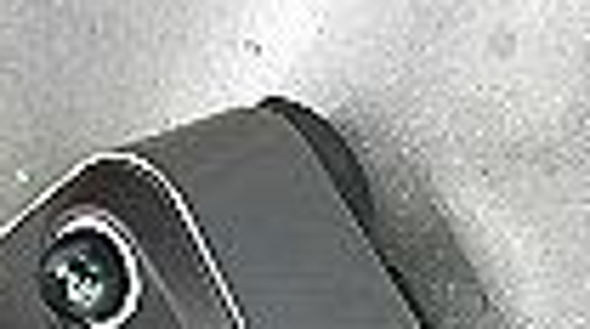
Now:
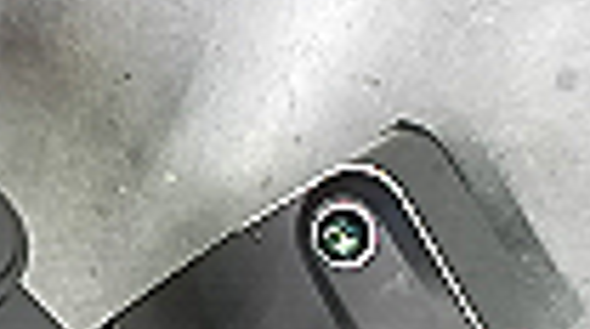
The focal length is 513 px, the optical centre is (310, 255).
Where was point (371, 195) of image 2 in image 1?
[133, 207]
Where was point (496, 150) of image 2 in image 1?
[411, 141]
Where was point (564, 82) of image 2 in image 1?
[500, 44]
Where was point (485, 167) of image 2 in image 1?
[398, 163]
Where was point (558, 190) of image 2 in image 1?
[494, 196]
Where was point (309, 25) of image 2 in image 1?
out of view
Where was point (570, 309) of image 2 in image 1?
out of view
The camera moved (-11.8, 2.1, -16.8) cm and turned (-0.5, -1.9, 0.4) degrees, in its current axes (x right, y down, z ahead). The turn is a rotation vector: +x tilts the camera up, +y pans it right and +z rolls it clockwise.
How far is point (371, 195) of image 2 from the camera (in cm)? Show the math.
Same point in image 1: (133, 207)
Lens distortion: small
Without the rotation = (133, 207) rotated by (0.5, 1.9, -0.4) degrees = (151, 204)
Parallax in x = 151 − 371 = -220 px
Pixels from centre = 151 − 310 = -159 px
Depth = (focal length × move right − pixels from centre × move ahead) / parallax = (513 × (-11.8) − (-159) × (-16.8)) / (-220) = (-6053.4 − 2671.2) / (-220) = -8724.6 / (-220) = 39.7 cm
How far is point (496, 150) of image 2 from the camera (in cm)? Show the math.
Same point in image 1: (411, 141)
Lens distortion: small
Without the rotation = (411, 141) rotated by (0.5, 1.9, -0.4) degrees = (428, 135)
Parallax in x = 428 − 496 = -68 px
Pixels from centre = 428 − 310 = 118 px
Depth = (focal length × move right − pixels from centre × move ahead) / parallax = (513 × (-11.8) − 118 × (-16.8)) / (-68) = (-6053.4 − (-1982.4)) / (-68) = -4071 / (-68) = 59.9 cm
